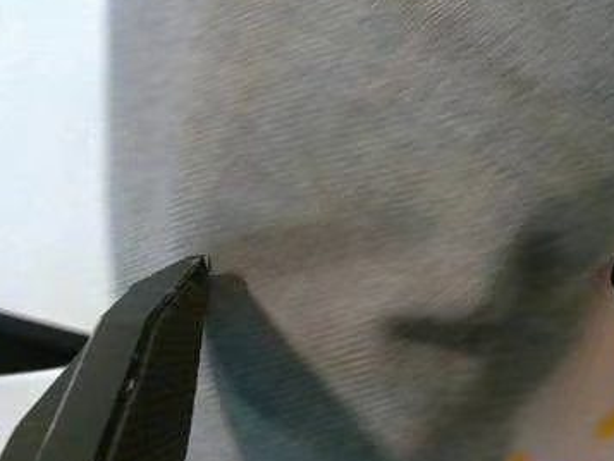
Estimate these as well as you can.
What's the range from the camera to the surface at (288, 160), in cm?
10.4 centimetres.
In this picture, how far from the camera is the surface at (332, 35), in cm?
9.5 centimetres.
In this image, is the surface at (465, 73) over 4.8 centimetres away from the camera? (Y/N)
Y.
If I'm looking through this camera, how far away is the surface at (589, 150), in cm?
9.0 centimetres.
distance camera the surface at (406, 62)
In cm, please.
9.2 centimetres.
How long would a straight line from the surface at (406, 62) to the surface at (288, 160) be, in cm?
2.3 centimetres.
